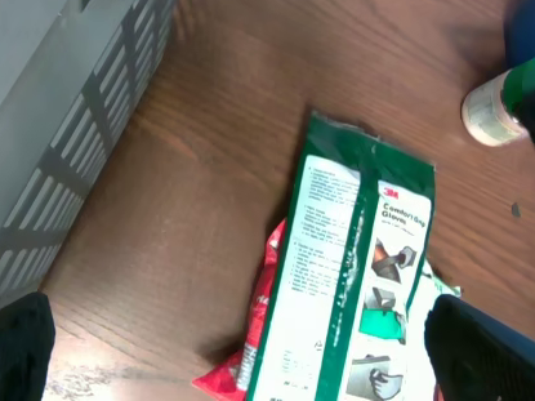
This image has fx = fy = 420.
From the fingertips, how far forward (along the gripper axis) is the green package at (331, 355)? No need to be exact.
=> roughly 6 in
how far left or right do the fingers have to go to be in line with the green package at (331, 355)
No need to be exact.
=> 3 in right
